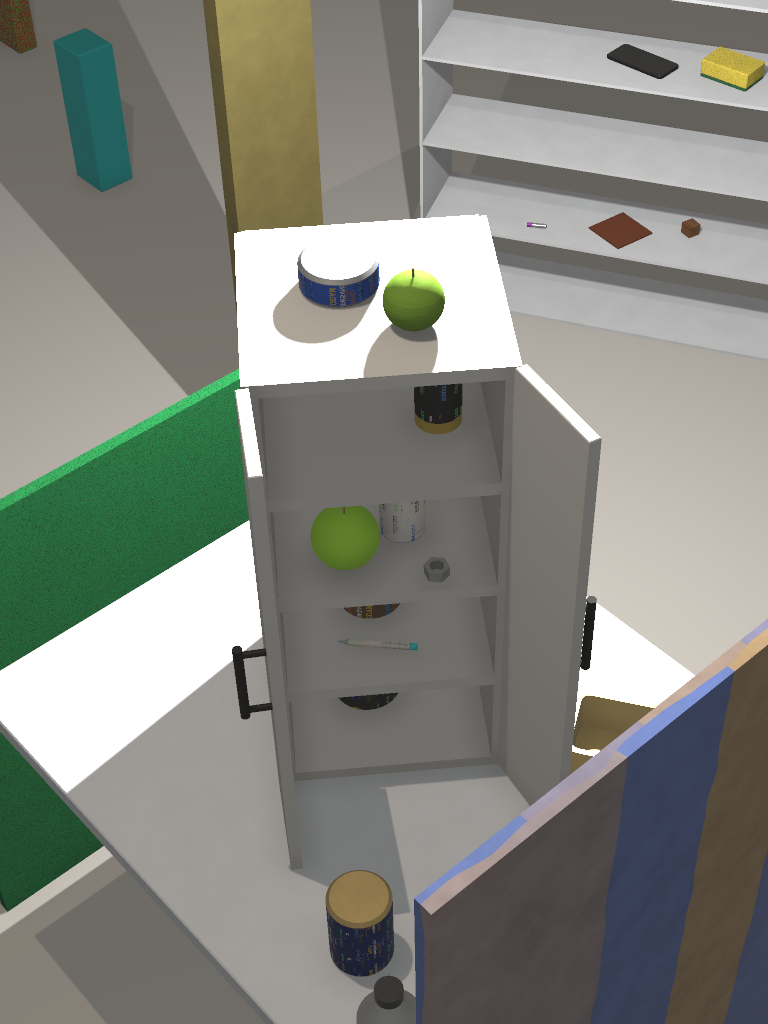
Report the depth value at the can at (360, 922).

1.75 metres.

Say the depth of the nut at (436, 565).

1.82 metres.

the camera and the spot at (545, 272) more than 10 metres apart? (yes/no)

No.

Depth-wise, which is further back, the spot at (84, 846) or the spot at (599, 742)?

The spot at (84, 846).

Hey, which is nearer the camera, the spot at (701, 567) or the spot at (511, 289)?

The spot at (701, 567).

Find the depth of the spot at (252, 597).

2.25 metres.

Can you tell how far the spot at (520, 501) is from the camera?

1.69 metres.

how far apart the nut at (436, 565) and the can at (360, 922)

0.40 metres.

